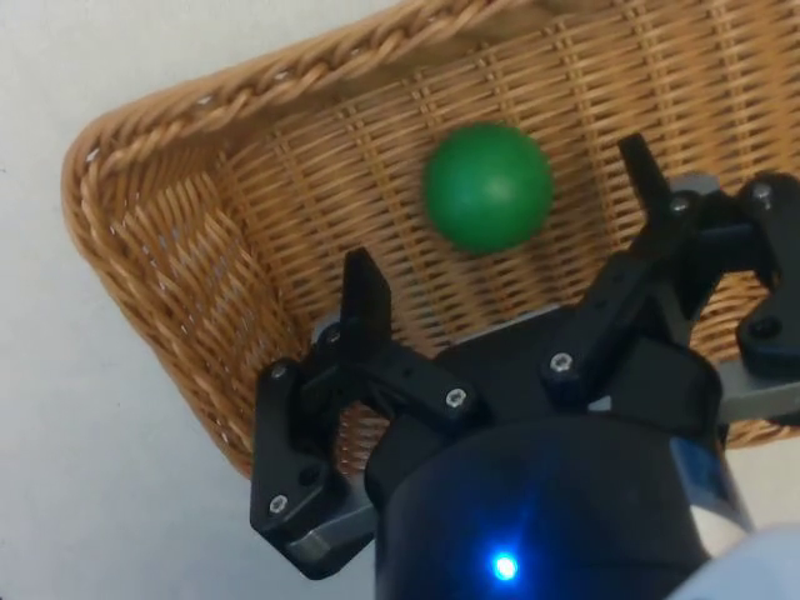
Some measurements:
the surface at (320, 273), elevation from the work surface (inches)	0.6
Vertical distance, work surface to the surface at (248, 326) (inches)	1.3
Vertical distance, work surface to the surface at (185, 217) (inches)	1.3
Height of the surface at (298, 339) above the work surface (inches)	0.6
